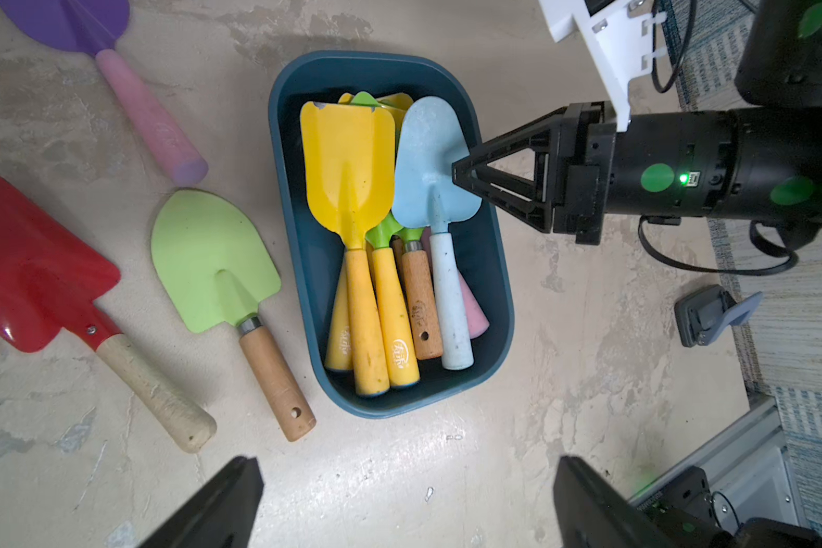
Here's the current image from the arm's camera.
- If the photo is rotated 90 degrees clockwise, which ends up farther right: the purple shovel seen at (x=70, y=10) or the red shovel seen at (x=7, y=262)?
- The purple shovel.
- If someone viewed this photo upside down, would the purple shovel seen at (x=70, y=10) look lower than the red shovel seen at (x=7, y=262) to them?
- Yes.
